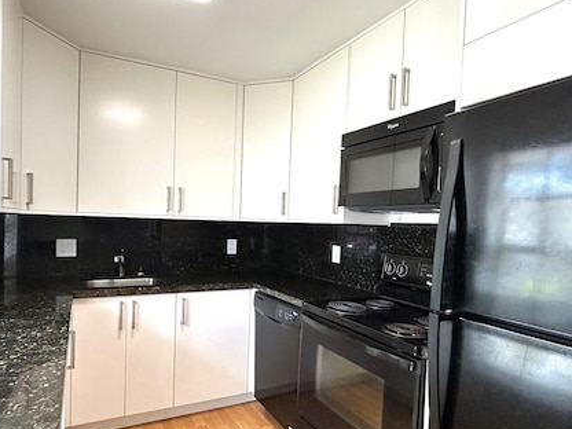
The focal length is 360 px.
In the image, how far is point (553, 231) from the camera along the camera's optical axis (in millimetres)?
878

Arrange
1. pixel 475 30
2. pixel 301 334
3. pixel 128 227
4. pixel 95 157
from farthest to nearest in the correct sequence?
pixel 128 227 > pixel 95 157 > pixel 301 334 > pixel 475 30

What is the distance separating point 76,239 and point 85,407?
1.09m

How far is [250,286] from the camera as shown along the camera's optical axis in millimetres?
2416

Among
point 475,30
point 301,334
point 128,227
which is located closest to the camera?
point 475,30

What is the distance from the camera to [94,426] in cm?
198

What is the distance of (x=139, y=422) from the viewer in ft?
6.97

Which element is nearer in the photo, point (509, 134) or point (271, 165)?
point (509, 134)

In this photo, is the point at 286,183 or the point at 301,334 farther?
the point at 286,183

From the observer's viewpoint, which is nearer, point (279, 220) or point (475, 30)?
point (475, 30)

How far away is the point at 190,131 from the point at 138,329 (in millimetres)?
1352

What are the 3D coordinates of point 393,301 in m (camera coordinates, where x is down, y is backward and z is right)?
(0.46, -1.93, 0.55)

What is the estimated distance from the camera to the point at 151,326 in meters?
2.09

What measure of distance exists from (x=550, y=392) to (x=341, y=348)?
0.83 m

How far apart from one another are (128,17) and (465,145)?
5.54 feet

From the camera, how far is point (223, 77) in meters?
2.62

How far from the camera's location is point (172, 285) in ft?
7.30

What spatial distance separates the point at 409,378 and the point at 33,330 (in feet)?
4.44

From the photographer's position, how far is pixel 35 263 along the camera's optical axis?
223cm

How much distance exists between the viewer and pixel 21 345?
1065mm

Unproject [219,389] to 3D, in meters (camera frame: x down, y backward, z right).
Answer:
(1.17, -2.32, -0.45)

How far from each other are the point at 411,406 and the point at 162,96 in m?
2.24

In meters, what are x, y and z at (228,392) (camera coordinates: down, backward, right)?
(1.20, -2.35, -0.39)
